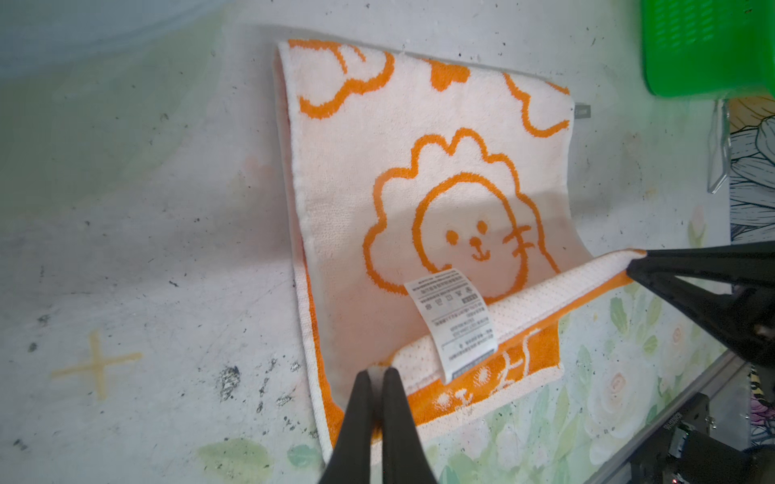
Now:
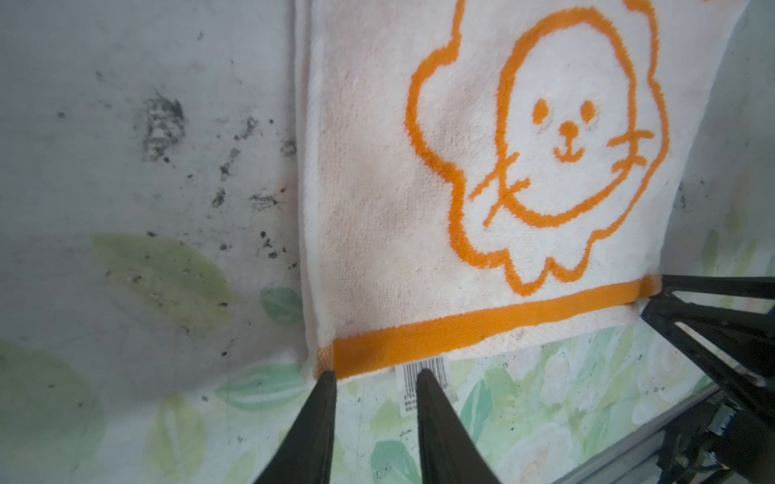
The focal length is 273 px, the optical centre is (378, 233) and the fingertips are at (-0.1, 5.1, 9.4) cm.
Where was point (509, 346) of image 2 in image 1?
[463, 422]
